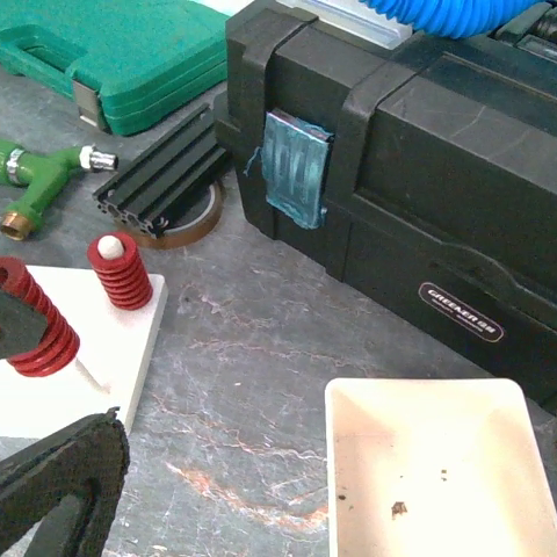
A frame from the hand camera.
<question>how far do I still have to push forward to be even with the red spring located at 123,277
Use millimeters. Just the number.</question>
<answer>186</answer>
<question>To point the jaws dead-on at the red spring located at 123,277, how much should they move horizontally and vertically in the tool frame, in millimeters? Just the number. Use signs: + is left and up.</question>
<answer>(133, -59)</answer>
